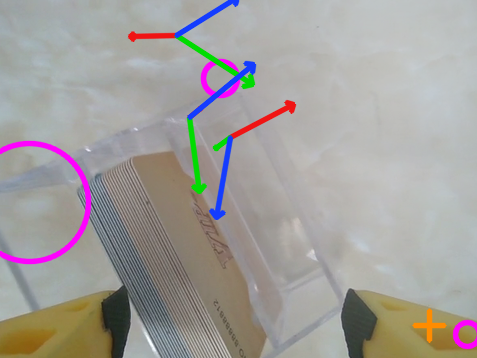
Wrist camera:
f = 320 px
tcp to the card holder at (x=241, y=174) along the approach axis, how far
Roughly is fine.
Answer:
About 4 inches, forward only.
